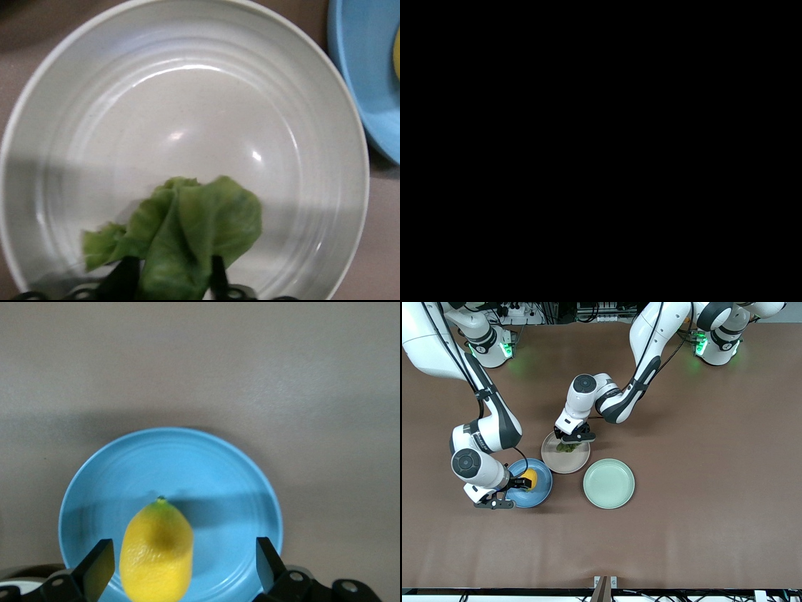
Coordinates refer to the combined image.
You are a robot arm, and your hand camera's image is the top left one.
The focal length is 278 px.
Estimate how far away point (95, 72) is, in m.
0.135
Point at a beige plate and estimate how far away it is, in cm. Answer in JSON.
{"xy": [174, 93], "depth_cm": 15.1}
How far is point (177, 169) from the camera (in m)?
0.155
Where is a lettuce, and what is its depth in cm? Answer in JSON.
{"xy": [181, 236], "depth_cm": 13.1}
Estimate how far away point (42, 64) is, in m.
0.122
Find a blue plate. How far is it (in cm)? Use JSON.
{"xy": [373, 86], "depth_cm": 18.5}
